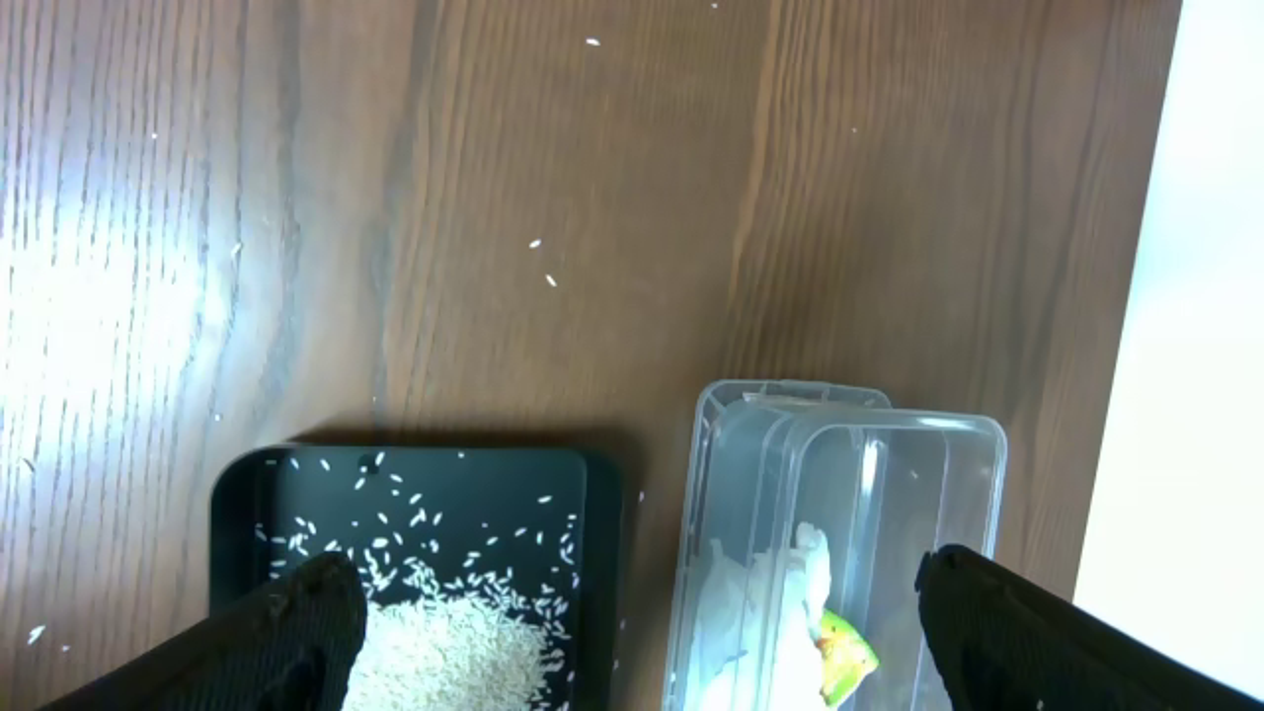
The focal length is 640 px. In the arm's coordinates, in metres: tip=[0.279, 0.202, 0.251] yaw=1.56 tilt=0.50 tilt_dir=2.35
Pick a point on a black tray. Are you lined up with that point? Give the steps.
Black tray: pixel (480, 484)
Spot straight below the gripper: (458, 367)
Offset right in the image: about 0.010 m
Offset up in the image: about -0.064 m
Image right, in the arm's axes = (cos(yaw), sin(yaw)) = (cos(1.56), sin(1.56)) = (0.011, 1.000)
Image up, in the arm's axes = (-sin(yaw), cos(yaw)) = (-1.000, 0.011)
Move = offset right * image right + offset up * image up = 0.010 * (0.011, 1.000) + (-0.064) * (-1.000, 0.011) = (0.064, 0.009) m
New position = tip + move = (0.279, 0.202) + (0.064, 0.009) = (0.343, 0.211) m
Length of the move = sqrt(0.064^2 + 0.009^2) = 0.065 m
Lined up (within 0.02 m)? 0.065 >= 0.02, so no
